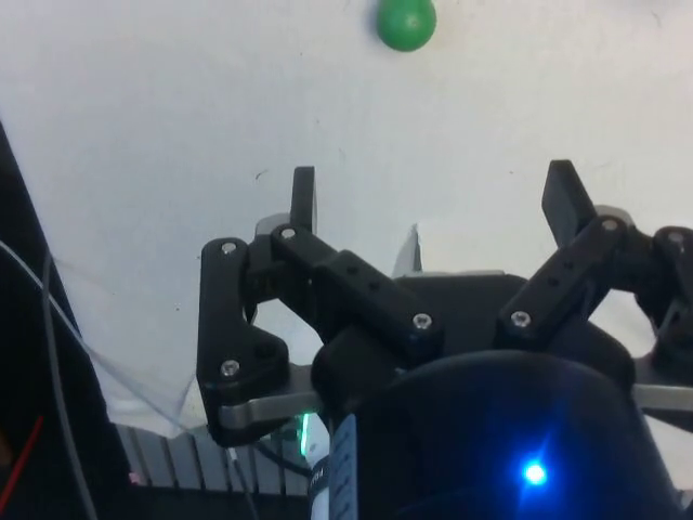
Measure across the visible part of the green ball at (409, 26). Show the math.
True span ≈ 4.1 cm
Edge pixels: (377, 26), (434, 26)
Span in the image = 434 - 377 = 57 px
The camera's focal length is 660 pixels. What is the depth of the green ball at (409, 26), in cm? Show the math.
Depth = focal length * true span / span in the image = 660 * 4.1 / 57 = 47.5 cm
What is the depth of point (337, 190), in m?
0.608
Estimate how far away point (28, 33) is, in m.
0.528
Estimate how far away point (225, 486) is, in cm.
100.1
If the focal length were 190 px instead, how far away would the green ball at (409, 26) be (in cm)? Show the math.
Depth = focal length * true span / span in the image = 190 * 4.1 / 57 = 13.7 cm
